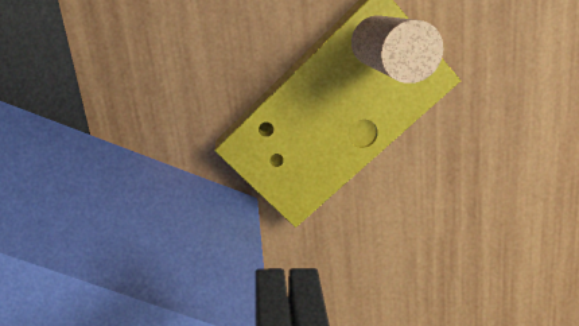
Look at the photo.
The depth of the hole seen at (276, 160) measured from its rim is 0.4 inches.
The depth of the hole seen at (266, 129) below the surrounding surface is 0.6 inches.
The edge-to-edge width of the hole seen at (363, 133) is 0.7 inches.
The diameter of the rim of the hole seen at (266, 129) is 0.3 inches.
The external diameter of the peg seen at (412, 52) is 1.0 inches.
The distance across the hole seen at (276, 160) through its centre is 0.3 inches.
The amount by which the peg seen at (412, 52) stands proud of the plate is 2.6 inches.
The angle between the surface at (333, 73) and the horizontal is 0°.
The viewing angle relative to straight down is 18°.
